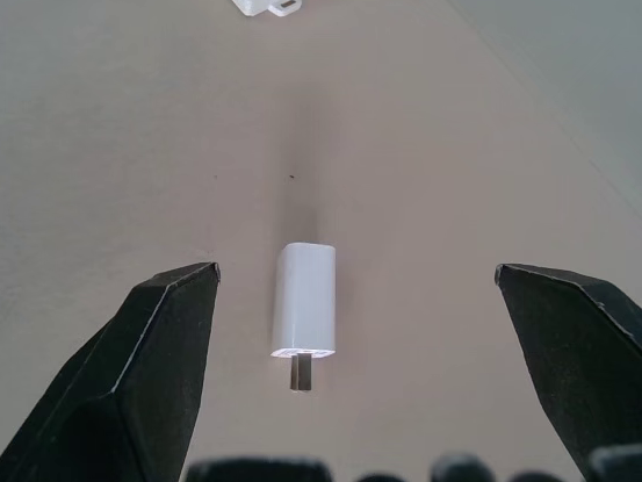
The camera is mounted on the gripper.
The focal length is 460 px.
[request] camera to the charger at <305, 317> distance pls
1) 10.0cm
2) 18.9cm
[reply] 2
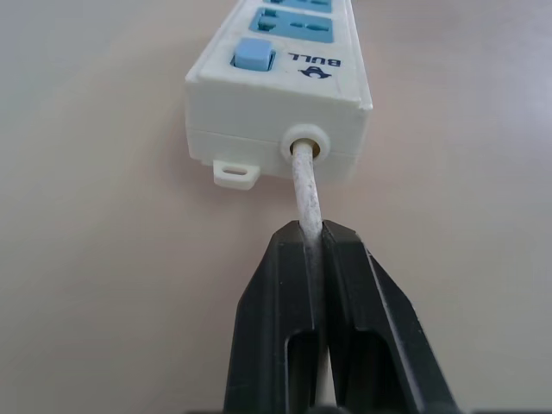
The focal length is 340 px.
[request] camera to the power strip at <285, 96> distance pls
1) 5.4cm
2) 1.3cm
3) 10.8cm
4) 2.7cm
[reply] 3
